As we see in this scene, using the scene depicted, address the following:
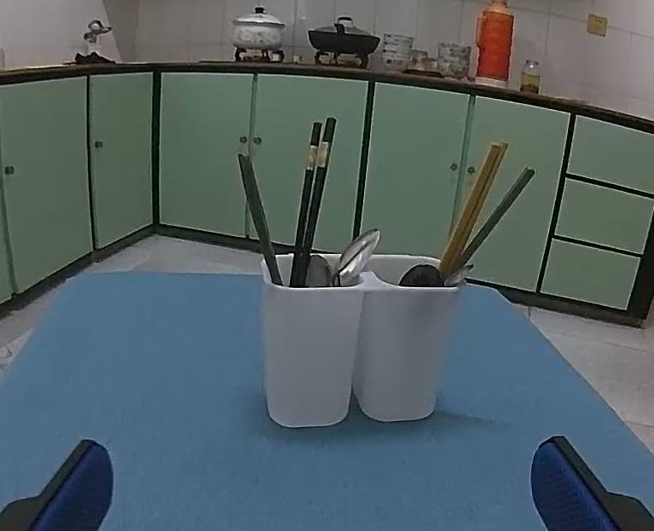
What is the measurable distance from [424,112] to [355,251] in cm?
153.3

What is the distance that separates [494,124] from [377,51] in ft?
2.114

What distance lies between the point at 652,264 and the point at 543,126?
666mm

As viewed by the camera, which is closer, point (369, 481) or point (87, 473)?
point (87, 473)

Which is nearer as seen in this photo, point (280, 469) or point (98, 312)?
point (280, 469)

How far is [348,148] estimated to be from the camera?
1.944 m

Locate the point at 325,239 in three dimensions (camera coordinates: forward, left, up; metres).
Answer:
(2.105, 0.007, 0.103)

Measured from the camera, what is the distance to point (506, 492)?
345 millimetres

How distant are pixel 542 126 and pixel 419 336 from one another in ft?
5.144

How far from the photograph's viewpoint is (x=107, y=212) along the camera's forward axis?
1.967m

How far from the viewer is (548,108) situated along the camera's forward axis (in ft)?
5.434

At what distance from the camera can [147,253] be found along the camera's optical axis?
6.954ft

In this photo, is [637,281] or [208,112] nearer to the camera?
[637,281]

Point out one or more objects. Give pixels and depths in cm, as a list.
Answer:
- dark spoon (418, 276): 38.1 cm
- metal spoon (358, 255): 40.8 cm
- white two-compartment utensil holder (368, 350): 39.6 cm

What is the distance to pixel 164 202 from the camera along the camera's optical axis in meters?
2.286

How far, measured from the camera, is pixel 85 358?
1.505 feet

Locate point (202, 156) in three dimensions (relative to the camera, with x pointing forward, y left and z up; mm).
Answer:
(2145, 525, 465)

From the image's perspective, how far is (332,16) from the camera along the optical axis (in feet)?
7.517
